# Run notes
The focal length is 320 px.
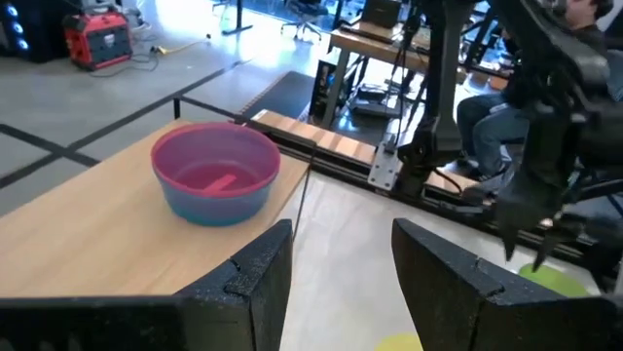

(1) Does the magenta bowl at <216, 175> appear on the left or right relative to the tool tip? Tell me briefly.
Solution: Left, that's it.
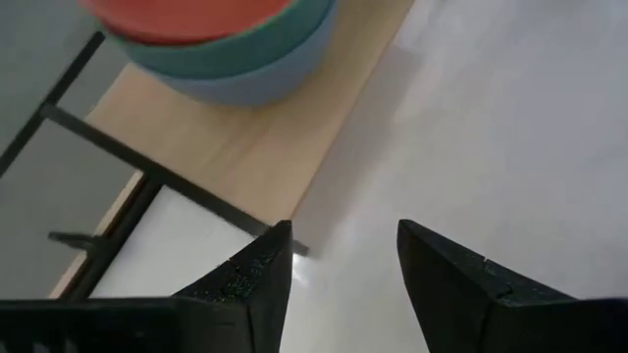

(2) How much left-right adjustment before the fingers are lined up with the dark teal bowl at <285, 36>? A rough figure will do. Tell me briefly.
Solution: About 3 centimetres to the left, I think.
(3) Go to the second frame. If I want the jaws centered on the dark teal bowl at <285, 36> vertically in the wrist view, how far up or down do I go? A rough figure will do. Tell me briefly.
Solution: 7 centimetres up.
